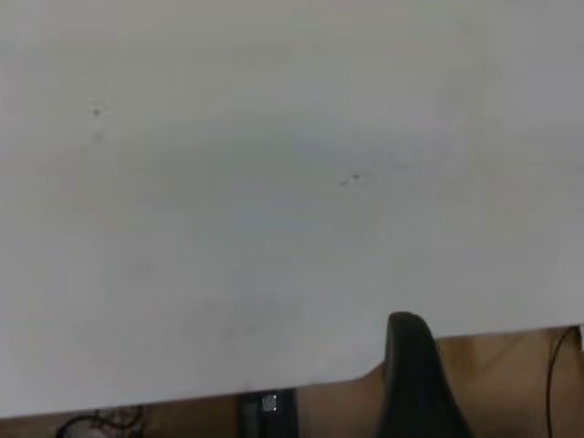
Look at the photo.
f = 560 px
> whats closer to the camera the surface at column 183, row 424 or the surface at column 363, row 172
The surface at column 363, row 172
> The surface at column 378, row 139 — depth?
46cm
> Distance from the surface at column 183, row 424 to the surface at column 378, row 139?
119cm
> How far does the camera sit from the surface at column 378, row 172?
45cm
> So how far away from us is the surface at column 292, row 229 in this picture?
43cm
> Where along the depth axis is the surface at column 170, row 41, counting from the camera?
46cm
